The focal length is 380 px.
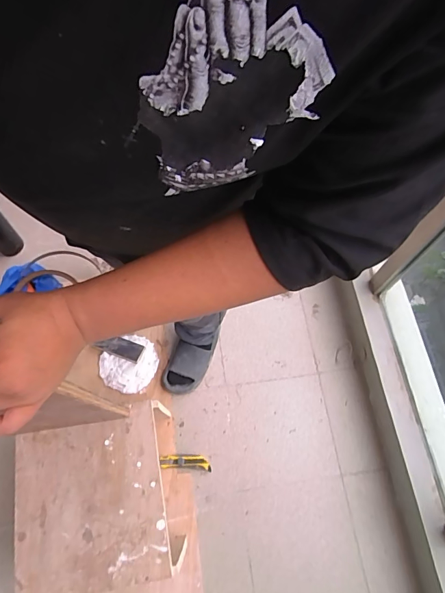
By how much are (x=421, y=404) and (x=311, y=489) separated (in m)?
0.391

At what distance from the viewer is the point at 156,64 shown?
0.193 m

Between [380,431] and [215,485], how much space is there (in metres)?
0.508

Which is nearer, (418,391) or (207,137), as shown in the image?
(207,137)

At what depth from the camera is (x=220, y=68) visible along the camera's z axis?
0.614ft

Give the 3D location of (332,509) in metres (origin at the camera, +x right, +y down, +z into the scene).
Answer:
(0.311, 0.601, 1.084)

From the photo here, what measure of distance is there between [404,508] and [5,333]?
115.1 cm

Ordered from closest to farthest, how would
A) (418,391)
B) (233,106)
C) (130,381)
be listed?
(233,106)
(418,391)
(130,381)

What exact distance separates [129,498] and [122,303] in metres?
0.638

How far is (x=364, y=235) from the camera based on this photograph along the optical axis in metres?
0.301

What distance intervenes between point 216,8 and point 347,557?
4.106 ft

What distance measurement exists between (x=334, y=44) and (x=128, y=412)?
0.812m

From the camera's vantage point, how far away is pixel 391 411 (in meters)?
1.084

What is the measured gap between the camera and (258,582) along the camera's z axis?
100.5 cm

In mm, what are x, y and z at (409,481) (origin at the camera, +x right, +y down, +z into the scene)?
(497, 493, 1020)

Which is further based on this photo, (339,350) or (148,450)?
(339,350)

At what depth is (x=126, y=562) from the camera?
0.756 m

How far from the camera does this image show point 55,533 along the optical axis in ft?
2.536

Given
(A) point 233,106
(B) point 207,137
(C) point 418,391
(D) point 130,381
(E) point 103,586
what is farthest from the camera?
(D) point 130,381

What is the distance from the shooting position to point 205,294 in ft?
1.083

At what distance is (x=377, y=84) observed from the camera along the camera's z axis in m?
0.188

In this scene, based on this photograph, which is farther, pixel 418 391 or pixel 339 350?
pixel 339 350

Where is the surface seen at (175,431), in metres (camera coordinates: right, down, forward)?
(-0.141, 0.403, 1.149)
